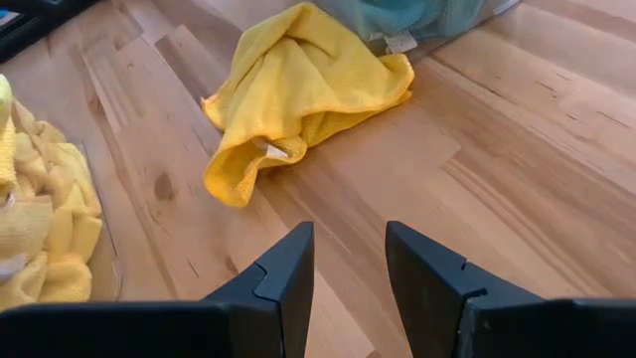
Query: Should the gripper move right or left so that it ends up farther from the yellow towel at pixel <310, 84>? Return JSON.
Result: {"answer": "right"}
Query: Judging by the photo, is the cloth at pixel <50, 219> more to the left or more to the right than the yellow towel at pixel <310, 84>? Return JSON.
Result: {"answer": "left"}
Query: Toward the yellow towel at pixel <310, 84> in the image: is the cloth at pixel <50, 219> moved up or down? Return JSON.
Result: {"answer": "up"}
